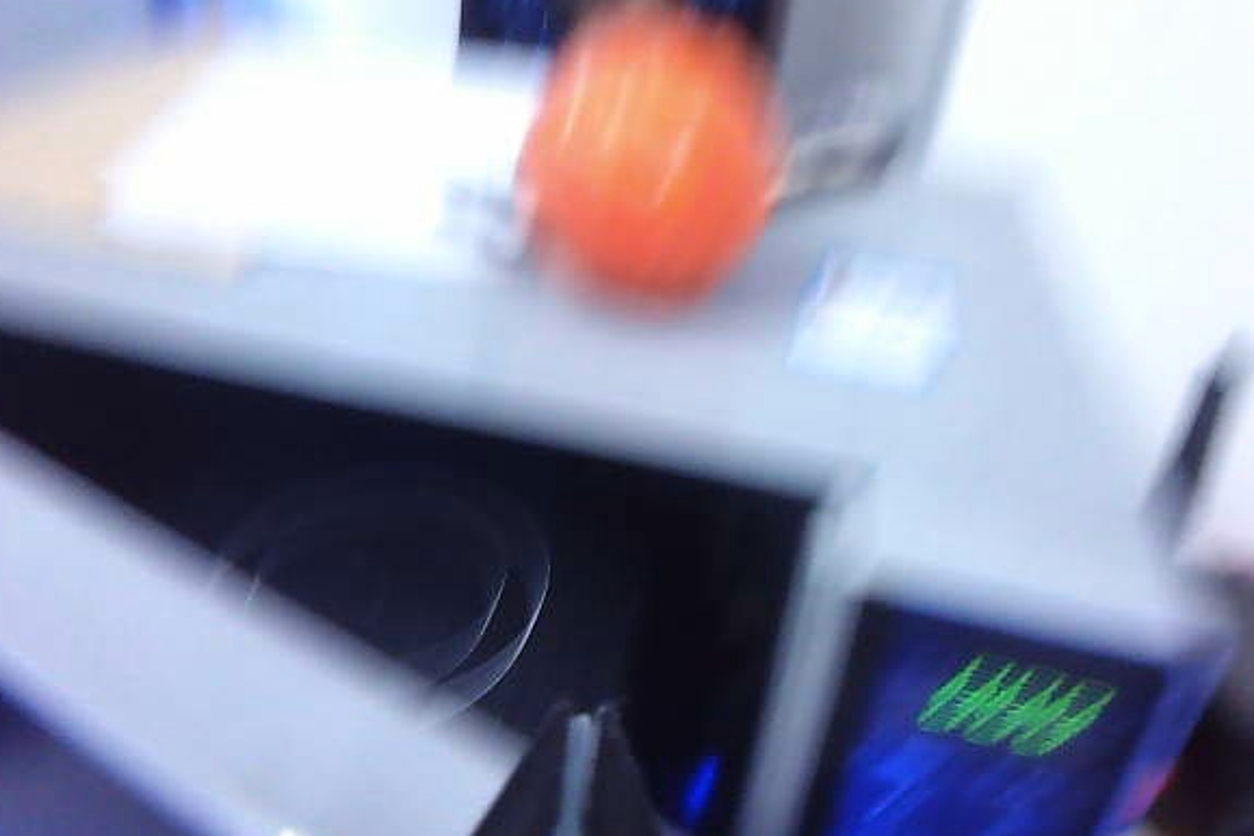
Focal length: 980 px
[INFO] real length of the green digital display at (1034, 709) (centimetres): 3
